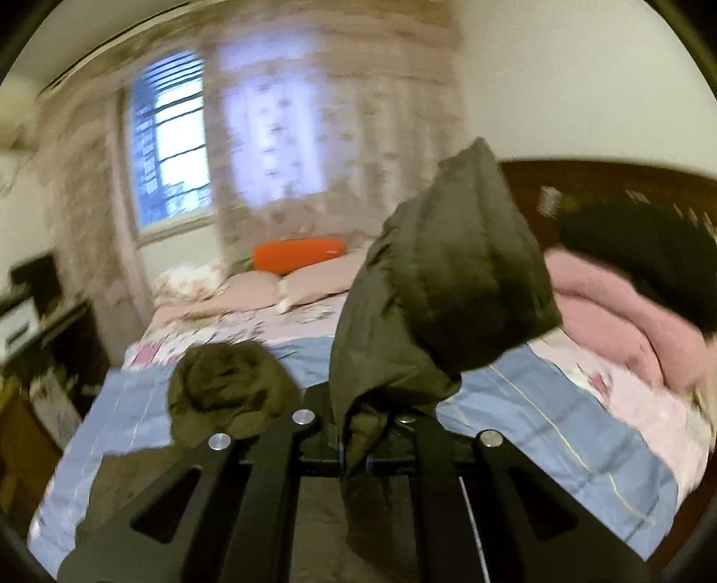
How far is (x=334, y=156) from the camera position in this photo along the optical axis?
1415 millimetres

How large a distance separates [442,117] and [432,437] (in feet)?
6.222

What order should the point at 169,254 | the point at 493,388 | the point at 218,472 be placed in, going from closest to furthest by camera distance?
the point at 218,472, the point at 493,388, the point at 169,254

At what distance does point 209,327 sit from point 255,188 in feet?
2.572

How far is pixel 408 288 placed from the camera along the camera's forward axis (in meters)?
0.086

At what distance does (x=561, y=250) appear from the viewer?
68.0cm

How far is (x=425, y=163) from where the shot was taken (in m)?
1.547

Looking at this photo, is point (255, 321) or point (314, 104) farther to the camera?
point (314, 104)

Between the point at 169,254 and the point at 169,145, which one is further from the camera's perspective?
the point at 169,145

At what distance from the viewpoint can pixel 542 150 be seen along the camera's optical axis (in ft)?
3.547

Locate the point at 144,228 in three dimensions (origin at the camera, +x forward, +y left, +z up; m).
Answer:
(1.347, 1.341, 0.400)

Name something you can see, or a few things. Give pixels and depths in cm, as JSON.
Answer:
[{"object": "sleeve", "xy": [448, 278], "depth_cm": 8.0}]

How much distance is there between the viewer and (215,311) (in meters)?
1.130

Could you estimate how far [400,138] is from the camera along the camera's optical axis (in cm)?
146.2

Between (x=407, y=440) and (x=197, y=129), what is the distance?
2.292 m

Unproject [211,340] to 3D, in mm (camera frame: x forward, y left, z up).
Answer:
(927, 540, -186)

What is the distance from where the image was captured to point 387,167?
1.509 meters

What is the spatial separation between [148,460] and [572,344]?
108.4cm
